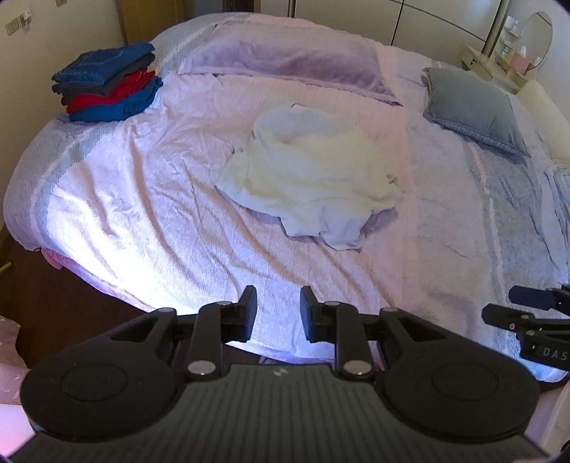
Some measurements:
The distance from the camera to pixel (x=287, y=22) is 102.2 centimetres.
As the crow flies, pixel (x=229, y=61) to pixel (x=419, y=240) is 79.1 centimetres.
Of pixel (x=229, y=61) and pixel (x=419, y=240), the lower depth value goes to pixel (x=419, y=240).
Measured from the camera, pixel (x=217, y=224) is 48.4 centimetres away.
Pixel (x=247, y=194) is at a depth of 51.4 centimetres.
